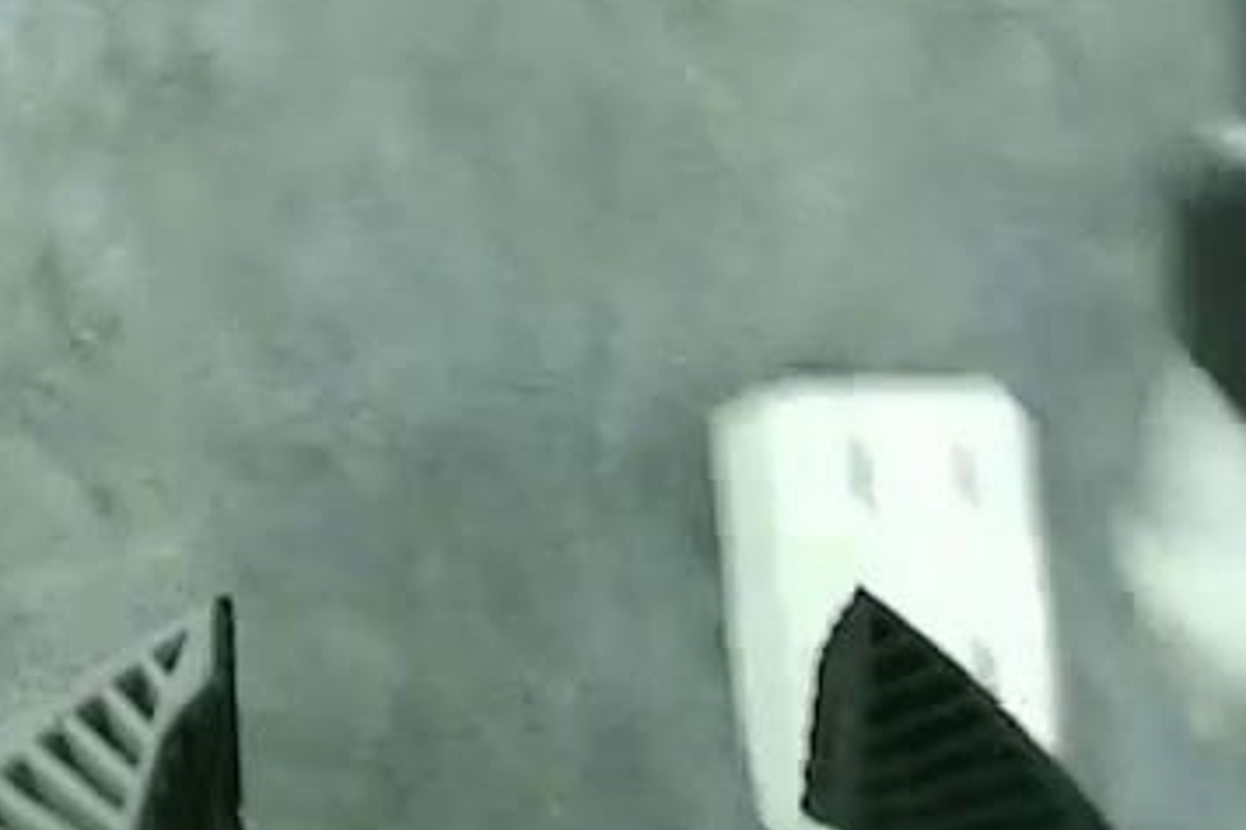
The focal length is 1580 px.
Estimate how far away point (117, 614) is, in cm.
17.5
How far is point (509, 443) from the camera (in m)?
0.188
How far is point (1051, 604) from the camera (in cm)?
19.3
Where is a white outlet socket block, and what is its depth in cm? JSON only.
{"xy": [890, 488], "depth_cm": 17.1}
